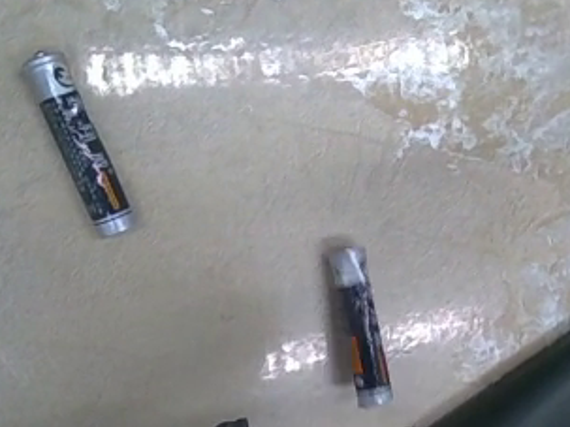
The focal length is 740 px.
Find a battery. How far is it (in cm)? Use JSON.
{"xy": [47, 74], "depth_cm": 16.0}
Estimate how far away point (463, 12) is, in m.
0.20
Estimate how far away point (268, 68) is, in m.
0.18
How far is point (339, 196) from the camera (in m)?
0.20
